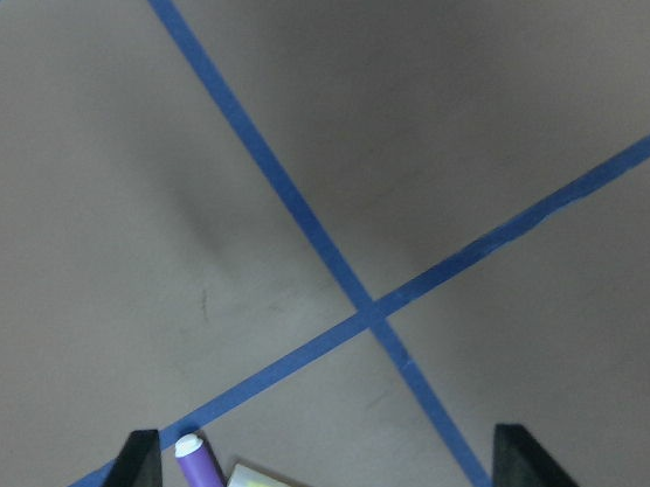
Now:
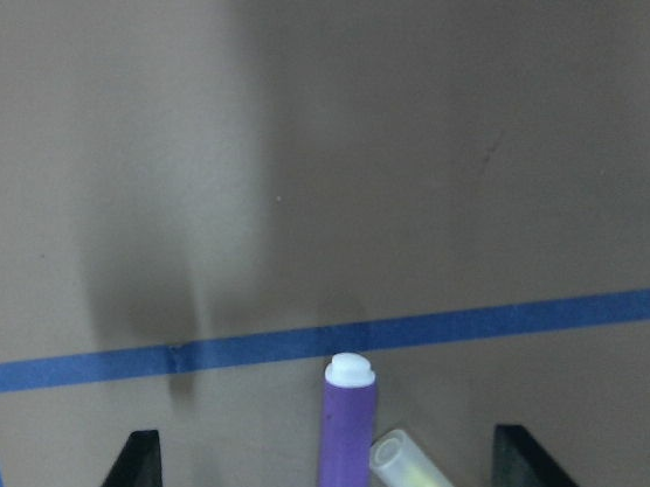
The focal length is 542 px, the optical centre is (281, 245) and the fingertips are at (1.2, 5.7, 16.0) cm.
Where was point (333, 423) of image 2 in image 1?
[189, 477]
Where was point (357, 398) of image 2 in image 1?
[196, 459]
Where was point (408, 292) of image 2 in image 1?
[202, 388]
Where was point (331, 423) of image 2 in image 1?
[188, 477]
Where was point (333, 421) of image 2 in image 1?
[188, 476]
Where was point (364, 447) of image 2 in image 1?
[215, 483]
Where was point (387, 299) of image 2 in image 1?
[193, 396]
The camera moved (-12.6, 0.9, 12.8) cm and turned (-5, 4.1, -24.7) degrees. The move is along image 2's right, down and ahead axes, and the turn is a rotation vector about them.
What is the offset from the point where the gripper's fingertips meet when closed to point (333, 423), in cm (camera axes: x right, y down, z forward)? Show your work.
In image 1: (189, 477)
Lens distortion: small
Corrected for the turn = (189, 477) rotated by (5, -4.1, 24.7) degrees = (74, 362)
Parallax in x = 74 - 333 = -259 px
Pixels from centre = 74 - 281 = -207 px
Depth = (focal length * move right - pixels from centre * move ahead) / parallax = (542 * (-12.6) - (-207) * 12.8) / (-259) = (-6829.2 - (-2649.6)) / (-259) = -4179.6 / (-259) = 16.1 cm
Right of the camera = (x - centre x) * depth / focal length = (333 - 281) * 16.1 / 542 = 1.5 cm
Down from the camera = (y - centre y) * depth / focal length = (423 - 245) * 16.1 / 542 = 5.3 cm
Offset = (right, down, depth) - fingertips = (1.5, 5.3, 16.1) - (1.2, 5.7, 16.0) = (0.3, -0.4, 0.1) cm
Between the fingers? yes
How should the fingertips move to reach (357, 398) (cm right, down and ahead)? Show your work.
In image 1: (196, 459)
Lens distortion: small
Corrected for the turn = (196, 459) rotated by (5, -4.1, 24.7) degrees = (88, 349)
Parallax in x = 88 - 357 = -269 px
Pixels from centre = 88 - 281 = -193 px
Depth = (focal length * move right - pixels from centre * move ahead) / parallax = (542 * (-12.6) - (-193) * 12.8) / (-269) = (-6829.2 - (-2470.4)) / (-269) = -4358.8 / (-269) = 16.2 cm
Right of the camera = (x - centre x) * depth / focal length = (357 - 281) * 16.2 / 542 = 2.3 cm
Down from the camera = (y - centre y) * depth / focal length = (398 - 245) * 16.2 / 542 = 4.6 cm
Offset = (right, down, depth) - fingertips = (2.3, 4.6, 16.2) - (1.2, 5.7, 16.0) = (1.1, -1.1, 0.2) cm
Between the fingers? maybe
